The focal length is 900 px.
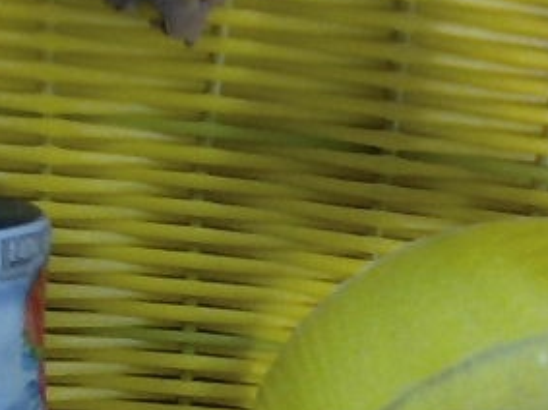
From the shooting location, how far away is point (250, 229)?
19.8cm

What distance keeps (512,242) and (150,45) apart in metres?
0.09

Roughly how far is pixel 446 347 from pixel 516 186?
8.3cm

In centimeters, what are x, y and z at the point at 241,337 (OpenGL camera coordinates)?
(-0.7, -3.0, -20.2)

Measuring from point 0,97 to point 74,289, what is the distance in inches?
1.72

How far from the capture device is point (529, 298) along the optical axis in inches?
5.04

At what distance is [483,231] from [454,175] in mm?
44

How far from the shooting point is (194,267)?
19.8 centimetres

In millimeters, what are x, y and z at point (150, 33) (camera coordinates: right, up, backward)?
(-25, 35, -186)

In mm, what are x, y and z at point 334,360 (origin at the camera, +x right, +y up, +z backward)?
(9, -24, -139)

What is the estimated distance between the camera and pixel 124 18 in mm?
185

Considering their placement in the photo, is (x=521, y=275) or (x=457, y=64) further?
(x=457, y=64)

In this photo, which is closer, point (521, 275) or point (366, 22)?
point (521, 275)

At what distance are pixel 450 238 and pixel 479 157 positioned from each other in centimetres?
4.9

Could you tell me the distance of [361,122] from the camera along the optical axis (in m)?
0.20

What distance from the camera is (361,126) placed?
19.4 cm

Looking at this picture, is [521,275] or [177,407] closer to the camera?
[521,275]

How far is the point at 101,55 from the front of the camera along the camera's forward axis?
186 millimetres

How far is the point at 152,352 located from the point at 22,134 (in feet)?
0.18

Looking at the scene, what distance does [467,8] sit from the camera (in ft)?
0.62

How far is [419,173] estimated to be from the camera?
0.20m
